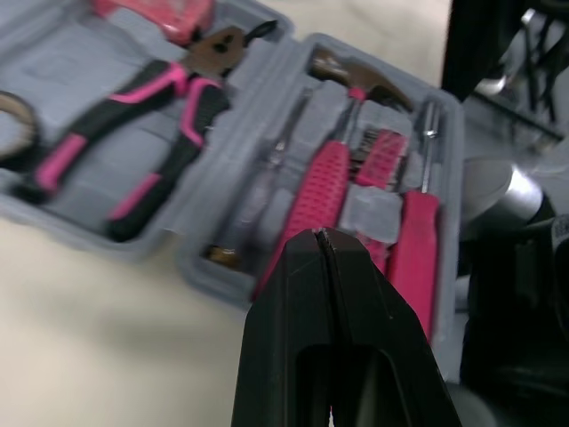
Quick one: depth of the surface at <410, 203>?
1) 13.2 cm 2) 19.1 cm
2
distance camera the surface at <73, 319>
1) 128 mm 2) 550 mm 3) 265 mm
1
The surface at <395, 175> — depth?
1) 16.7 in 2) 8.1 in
2
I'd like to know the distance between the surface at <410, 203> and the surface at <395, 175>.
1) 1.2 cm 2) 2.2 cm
2
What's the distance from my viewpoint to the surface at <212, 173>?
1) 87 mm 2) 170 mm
2
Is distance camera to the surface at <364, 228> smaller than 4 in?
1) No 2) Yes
1
